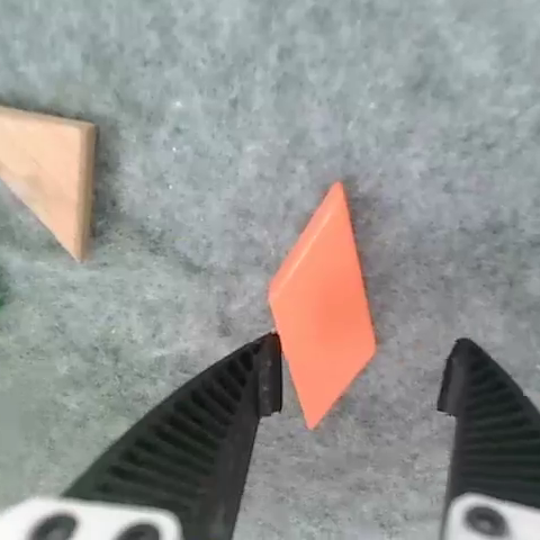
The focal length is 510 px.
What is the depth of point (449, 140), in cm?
12.6
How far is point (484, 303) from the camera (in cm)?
14.5
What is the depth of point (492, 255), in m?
0.14
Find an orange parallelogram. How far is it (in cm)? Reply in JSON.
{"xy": [322, 304], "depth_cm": 13.5}
